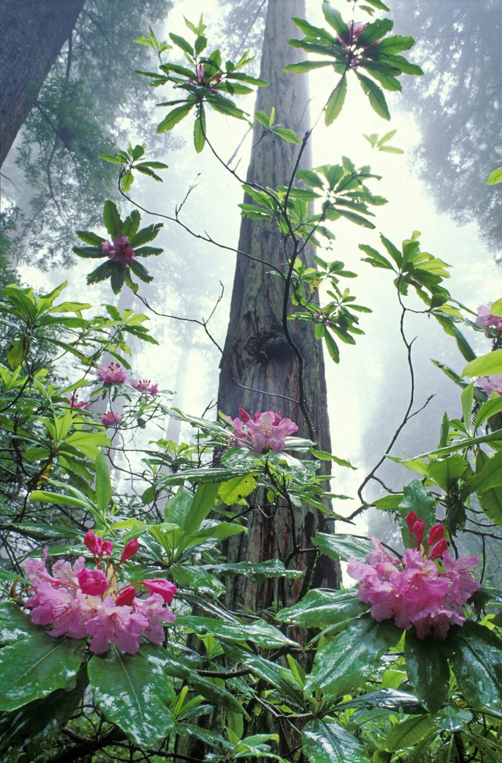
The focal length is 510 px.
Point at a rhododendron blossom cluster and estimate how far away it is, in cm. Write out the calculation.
Pixel: (97, 600)
Edges: (30, 582), (174, 620)
Size in the image = √((174 − 30)² + (620 − 582)²) = 149 px
Real size ≈ 14.9 cm
Distance = focal length × real size / size in the image = 510 × 14.9 / 149 = 51.0 cm
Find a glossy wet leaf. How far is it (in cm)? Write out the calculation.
Pixel: (132, 696)
Edges: (102, 654), (163, 738)
Size in the image = √((163 − 102)² + (738 − 654)²) = 104 px
Real size ≈ 9.1 cm
Distance = focal length × real size / size in the image = 510 × 9.1 / 104 = 44.6 cm
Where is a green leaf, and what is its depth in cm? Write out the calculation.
Pixel: (235, 630)
Edges: (176, 619), (296, 644)
Size in the image = √((296 − 176)² + (644 − 619)²) = 123 px
Real size ≈ 13.8 cm
Distance = focal length × real size / size in the image = 510 × 13.8 / 123 = 57.2 cm
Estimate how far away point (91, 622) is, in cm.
50.3
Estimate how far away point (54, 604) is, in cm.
50.7
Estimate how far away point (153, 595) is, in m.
0.548
